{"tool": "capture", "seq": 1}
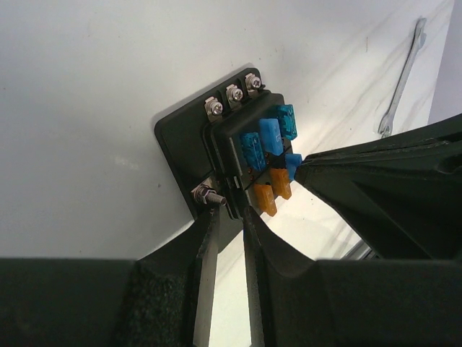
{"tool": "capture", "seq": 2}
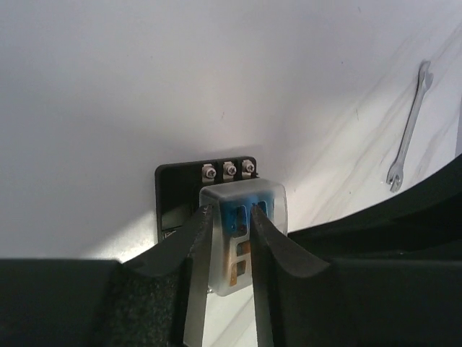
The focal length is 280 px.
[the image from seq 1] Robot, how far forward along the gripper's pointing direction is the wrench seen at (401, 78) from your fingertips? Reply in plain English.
The forward distance from the fingertips along the gripper's pointing direction to the wrench seen at (401, 78) is 22.8 cm.
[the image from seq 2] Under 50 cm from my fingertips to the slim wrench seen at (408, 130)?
yep
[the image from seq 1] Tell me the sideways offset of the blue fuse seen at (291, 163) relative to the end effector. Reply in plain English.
Lining my fingers up with the blue fuse seen at (291, 163) takes a sideways move of 3.9 cm right.
